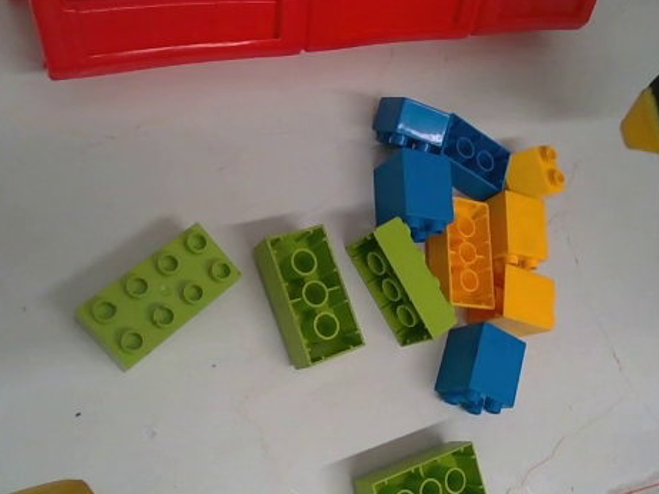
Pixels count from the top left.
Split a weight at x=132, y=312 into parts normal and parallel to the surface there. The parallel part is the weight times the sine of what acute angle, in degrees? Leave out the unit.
1
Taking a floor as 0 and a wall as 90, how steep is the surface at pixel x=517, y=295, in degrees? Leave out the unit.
1
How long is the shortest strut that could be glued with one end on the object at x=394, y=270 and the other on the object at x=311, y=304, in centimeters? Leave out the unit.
2
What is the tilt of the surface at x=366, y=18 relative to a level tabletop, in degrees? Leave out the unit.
56
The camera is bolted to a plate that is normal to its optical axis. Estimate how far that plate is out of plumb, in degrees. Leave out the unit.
60
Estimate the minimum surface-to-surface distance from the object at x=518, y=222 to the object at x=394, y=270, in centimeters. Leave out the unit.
5
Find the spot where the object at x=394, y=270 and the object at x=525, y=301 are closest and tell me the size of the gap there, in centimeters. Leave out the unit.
3
